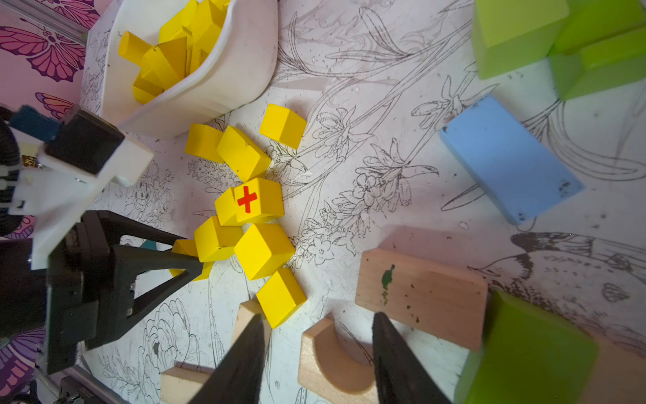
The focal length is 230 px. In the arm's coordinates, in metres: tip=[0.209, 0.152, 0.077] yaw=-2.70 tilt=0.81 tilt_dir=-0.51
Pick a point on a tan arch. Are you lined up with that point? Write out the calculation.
Tan arch: at (335, 371)
Going straight down, the gripper lands at: (357, 303)
Offset right in the image ≈ -0.019 m
Offset up in the image ≈ -0.042 m
Image right, in the arm's axes = (cos(yaw), sin(yaw)) = (cos(-2.70), sin(-2.70)) = (-0.904, -0.427)
Image up, in the arm's axes = (-sin(yaw), cos(yaw)) = (0.427, -0.904)
Move = offset right * image right + offset up * image up = -0.019 * (-0.904, -0.427) + (-0.042) * (0.427, -0.904) = (-0.001, 0.046) m
Target = tip + move = (0.209, 0.152) + (-0.001, 0.046) = (0.208, 0.198) m
Distance to move = sqrt((-0.001)^2 + 0.046^2) = 0.046 m
Lined up (within 0.02 m)? 0.046 >= 0.02, so no
